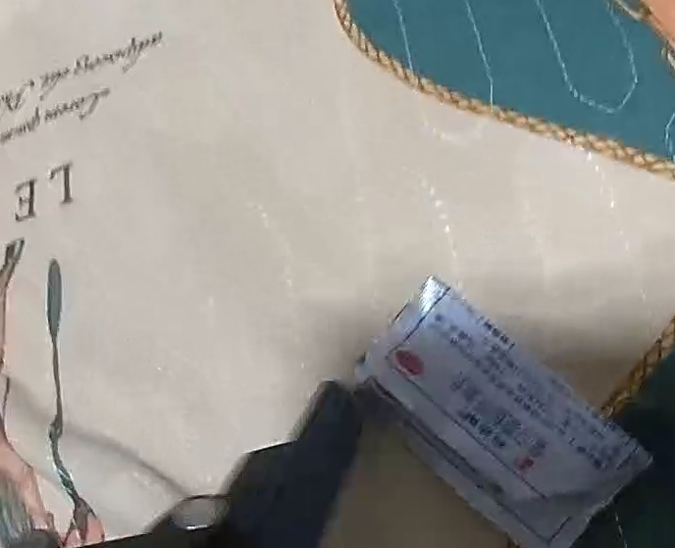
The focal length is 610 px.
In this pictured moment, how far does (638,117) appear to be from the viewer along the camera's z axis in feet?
0.426

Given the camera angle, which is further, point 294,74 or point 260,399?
point 294,74

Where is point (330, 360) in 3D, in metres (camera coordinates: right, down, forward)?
(-0.002, 0.019, 0.132)

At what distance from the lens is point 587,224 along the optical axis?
0.414 feet

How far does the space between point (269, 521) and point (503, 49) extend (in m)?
0.125

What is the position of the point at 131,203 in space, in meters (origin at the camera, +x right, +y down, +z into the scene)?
(-0.058, -0.018, 0.160)

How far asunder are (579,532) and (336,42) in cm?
13.6

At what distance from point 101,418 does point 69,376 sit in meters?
0.016

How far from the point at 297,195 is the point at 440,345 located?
0.176 ft

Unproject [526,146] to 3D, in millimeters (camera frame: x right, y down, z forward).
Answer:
(44, -30, 136)

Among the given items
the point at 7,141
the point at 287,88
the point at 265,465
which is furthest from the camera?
the point at 7,141

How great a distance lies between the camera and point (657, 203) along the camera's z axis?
0.123 m

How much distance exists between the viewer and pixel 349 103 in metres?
0.152

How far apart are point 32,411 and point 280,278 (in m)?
0.082

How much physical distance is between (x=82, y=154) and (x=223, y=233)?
2.36 inches

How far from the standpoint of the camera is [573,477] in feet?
0.346

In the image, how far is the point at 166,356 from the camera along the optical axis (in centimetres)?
14.4

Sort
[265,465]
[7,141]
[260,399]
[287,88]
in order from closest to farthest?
1. [265,465]
2. [260,399]
3. [287,88]
4. [7,141]

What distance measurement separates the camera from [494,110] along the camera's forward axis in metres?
0.141

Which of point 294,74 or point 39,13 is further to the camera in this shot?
point 39,13

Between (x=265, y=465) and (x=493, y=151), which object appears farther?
(x=493, y=151)

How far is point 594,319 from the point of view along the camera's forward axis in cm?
11.9

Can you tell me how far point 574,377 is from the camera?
0.384 ft
